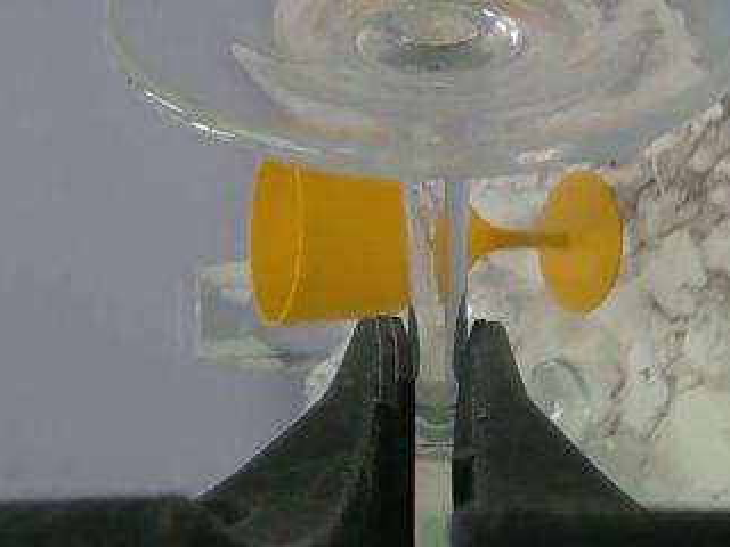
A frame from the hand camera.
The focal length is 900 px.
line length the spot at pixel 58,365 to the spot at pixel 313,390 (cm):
23
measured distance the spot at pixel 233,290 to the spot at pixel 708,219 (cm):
25
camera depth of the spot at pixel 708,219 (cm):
38
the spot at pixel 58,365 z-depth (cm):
86
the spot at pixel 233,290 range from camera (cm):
49
